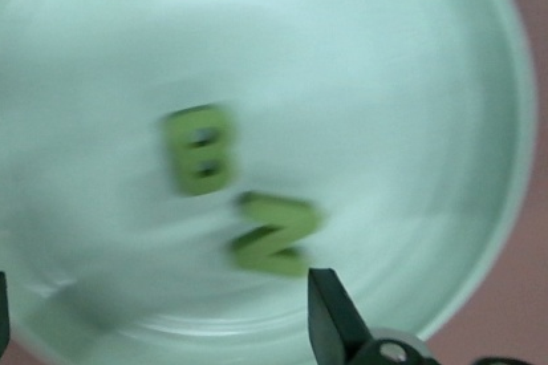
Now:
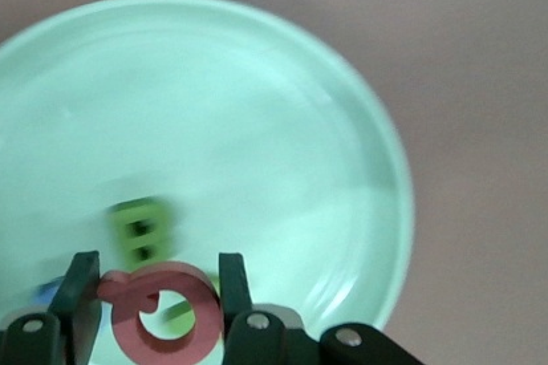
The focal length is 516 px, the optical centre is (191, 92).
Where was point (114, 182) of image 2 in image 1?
[172, 85]
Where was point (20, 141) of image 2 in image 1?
[64, 33]
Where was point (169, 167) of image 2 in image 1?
[236, 68]
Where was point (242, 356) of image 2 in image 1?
on the gripper
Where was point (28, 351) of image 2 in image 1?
on the gripper
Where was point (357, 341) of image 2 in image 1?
on the gripper
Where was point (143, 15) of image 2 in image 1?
out of view
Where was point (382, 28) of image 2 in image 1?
out of view
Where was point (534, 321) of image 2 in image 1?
out of view
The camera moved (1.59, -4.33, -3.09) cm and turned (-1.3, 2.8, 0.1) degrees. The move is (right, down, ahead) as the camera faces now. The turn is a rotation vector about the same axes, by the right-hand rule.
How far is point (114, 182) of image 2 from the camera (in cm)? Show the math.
Match in image 1: (172, 85)
Lens distortion: small
With the camera's turn undone = (172, 85) rotated by (1.3, -2.8, -0.1) degrees = (147, 73)
Disparity in y = 73 - 182 = -109 px
Pixels from centre = 73 - 92 = -19 px
Depth = (focal length · move down - pixels from centre · move ahead) / disparity = (516 · (-4.33) - (-19) · (-3.09)) / (-109) = (-2234.28 - 58.71) / (-109) = -2292.99 / (-109) = 21.0 cm
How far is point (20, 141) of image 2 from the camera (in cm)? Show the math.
Match in image 1: (64, 33)
Lens distortion: small
With the camera's turn undone = (64, 33) rotated by (1.3, -2.8, -0.1) degrees = (36, 20)
Disparity in y = 20 - 141 = -121 px
Pixels from centre = 20 - 92 = -72 px
Depth = (focal length · move down - pixels from centre · move ahead) / disparity = (516 · (-4.33) - (-72) · (-3.09)) / (-121) = (-2234.28 - 222.48) / (-121) = -2456.76 / (-121) = 20.3 cm
